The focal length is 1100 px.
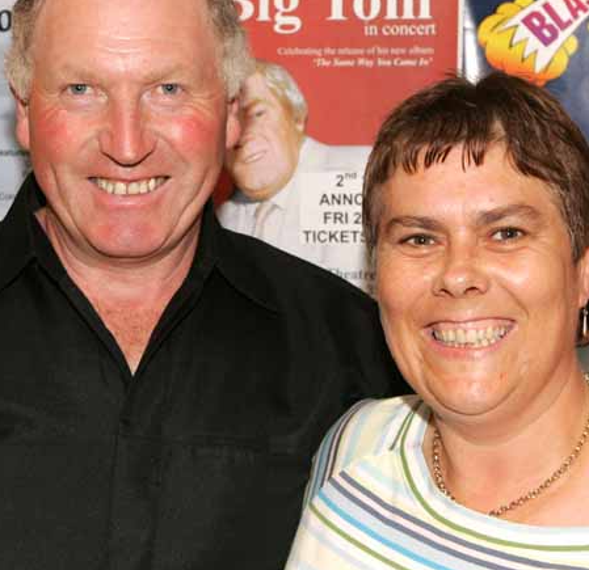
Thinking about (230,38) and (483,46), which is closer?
(230,38)

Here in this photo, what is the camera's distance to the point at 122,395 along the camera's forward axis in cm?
185

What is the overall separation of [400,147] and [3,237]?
78 cm

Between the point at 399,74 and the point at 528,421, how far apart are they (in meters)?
1.20

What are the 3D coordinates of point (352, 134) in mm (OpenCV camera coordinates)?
(135, -353, 2581)

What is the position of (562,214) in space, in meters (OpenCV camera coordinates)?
(0.37, -0.10, 1.51)

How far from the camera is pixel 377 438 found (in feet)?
5.84

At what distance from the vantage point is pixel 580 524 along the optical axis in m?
1.47

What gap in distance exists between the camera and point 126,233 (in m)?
1.87

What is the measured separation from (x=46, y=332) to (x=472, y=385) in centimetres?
76

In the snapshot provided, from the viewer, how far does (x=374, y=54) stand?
2565 millimetres

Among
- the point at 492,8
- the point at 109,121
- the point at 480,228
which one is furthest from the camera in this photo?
the point at 492,8

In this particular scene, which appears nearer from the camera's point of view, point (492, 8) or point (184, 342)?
point (184, 342)

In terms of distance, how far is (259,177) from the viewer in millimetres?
2613

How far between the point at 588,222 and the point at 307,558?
653 millimetres

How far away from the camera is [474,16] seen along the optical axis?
2.50m

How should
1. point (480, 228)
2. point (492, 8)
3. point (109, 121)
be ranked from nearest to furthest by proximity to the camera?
point (480, 228)
point (109, 121)
point (492, 8)

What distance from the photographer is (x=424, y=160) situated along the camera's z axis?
60.3 inches

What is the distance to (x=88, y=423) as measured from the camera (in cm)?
183

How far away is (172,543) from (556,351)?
713 mm

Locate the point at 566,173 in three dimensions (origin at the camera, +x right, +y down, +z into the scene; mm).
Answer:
(371, -153, 1515)

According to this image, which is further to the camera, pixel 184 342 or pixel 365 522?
pixel 184 342

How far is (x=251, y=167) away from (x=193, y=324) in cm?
73
